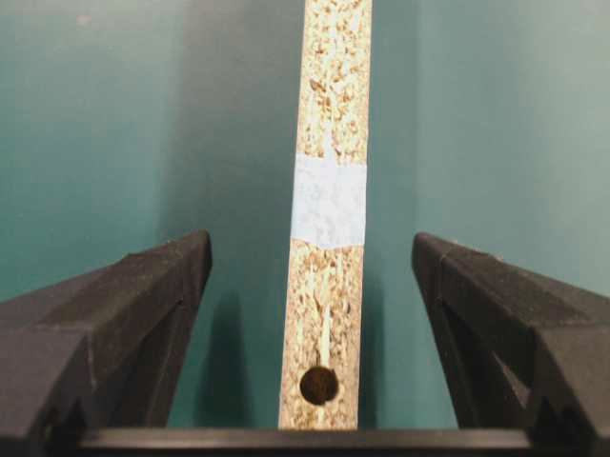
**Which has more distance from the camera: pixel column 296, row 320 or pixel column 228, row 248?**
pixel column 228, row 248

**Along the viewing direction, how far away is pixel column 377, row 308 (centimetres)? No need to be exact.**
about 15 centimetres

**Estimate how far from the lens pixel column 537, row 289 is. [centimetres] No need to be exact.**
about 10 centimetres

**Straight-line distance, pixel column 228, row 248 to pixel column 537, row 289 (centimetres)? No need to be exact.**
about 8 centimetres

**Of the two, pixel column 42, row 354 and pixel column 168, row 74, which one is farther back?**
pixel column 168, row 74

